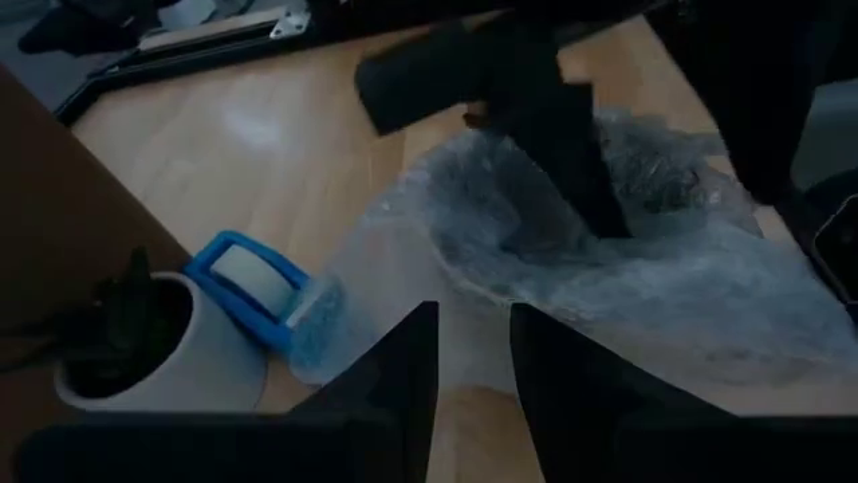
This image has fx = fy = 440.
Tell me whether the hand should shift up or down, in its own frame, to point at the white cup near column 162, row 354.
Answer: Down.
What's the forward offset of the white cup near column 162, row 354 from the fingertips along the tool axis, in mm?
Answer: 87mm forward.
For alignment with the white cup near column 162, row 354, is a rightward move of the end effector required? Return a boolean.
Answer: False
